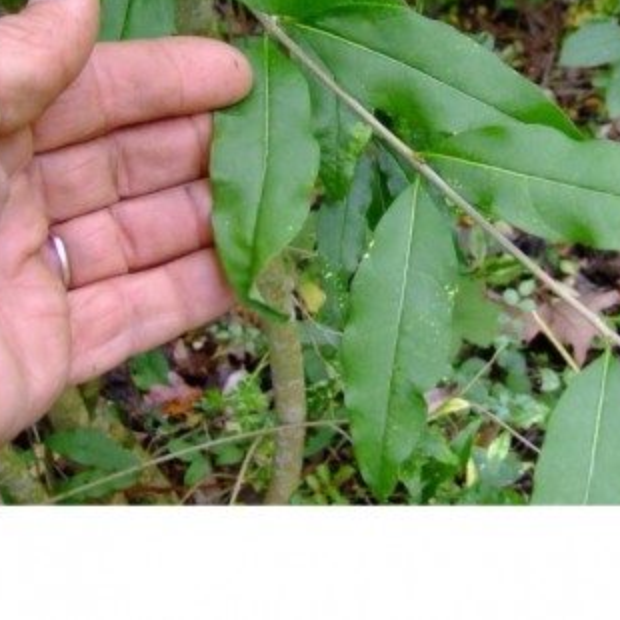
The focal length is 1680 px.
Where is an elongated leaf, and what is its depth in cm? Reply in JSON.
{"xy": [399, 333], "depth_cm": 54.6}
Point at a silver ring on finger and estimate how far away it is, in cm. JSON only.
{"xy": [61, 259], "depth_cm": 67.1}
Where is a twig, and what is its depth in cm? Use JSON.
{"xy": [185, 453], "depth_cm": 83.0}
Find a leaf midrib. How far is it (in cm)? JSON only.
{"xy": [399, 327], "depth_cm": 54.6}
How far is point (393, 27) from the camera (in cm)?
55.9
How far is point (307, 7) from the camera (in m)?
0.563
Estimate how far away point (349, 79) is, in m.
0.569
